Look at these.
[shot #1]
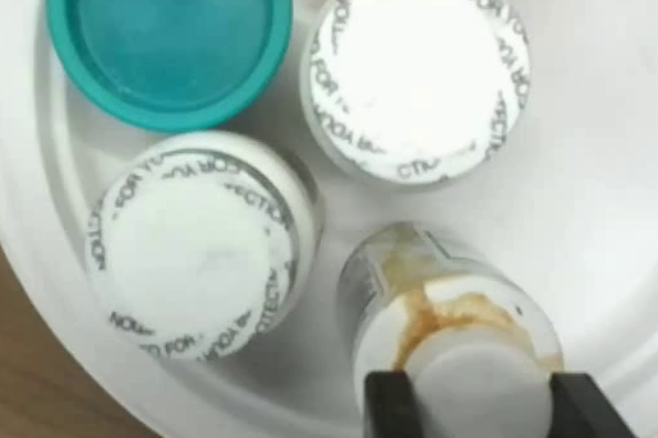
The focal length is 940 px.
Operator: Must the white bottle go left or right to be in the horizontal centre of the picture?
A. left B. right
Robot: B
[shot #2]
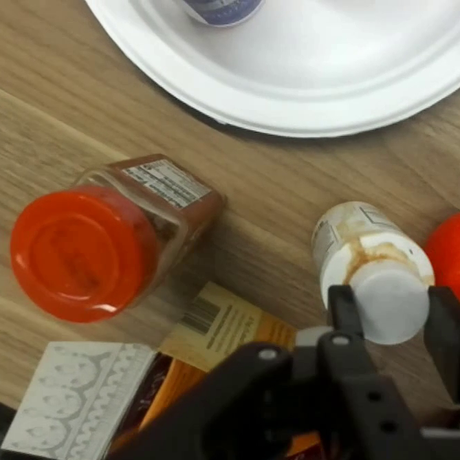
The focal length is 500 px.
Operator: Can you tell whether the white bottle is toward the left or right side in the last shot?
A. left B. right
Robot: B
